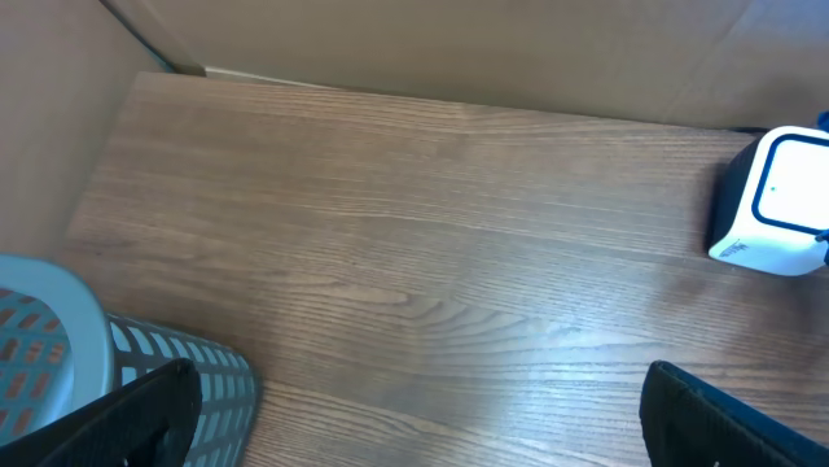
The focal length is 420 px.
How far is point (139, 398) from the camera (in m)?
0.072
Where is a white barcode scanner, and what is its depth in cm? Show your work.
Position in the image: (770, 209)
Edge pixels: (768, 132), (768, 271)
Size in pixels = 271 - 132 = 139 px
True size ≈ 13.9 cm
Distance = focal length × true size / size in pixels = 420 × 13.9 / 139 = 42.0 cm
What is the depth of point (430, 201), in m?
0.510
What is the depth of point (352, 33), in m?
0.500
